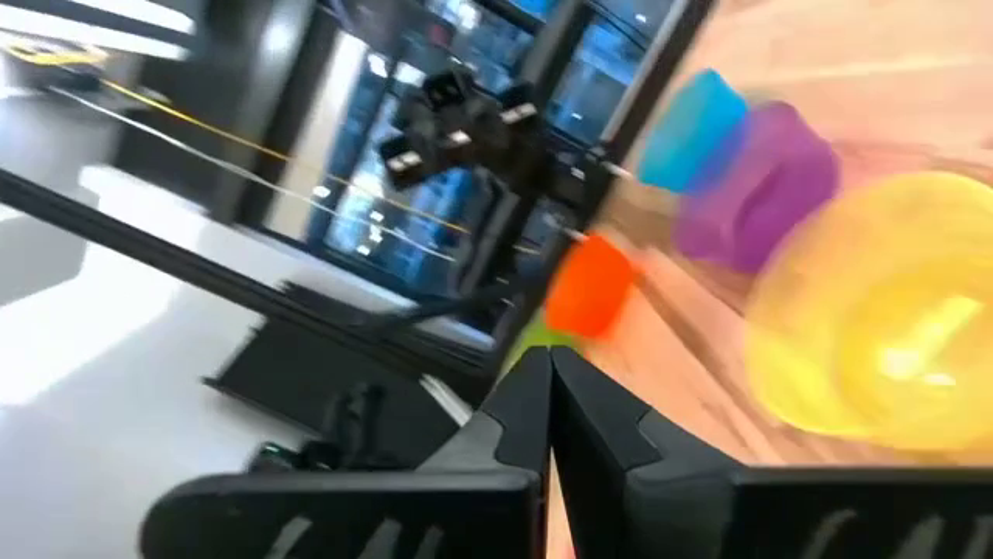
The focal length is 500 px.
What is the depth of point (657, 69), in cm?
70.8
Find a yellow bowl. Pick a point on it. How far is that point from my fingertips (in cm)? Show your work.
Where the fingertips would meet: at (553, 366), depth ~ 10.9 cm
Yellow bowl: at (871, 312), depth ~ 24.8 cm
Ahead = object depth - fingertip depth = 24.8 - 10.9 = 13.9 cm
Right of the fingertips ~ 17.2 cm
Down from the fingertips ~ -0.2 cm
Distance = sqrt(ahead**2 + right**2 + down**2) = sqrt(13.9**2 + 17.2**2 + (-0.2)**2) = 22.1 cm
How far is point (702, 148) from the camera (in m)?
0.45
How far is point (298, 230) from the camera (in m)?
3.79
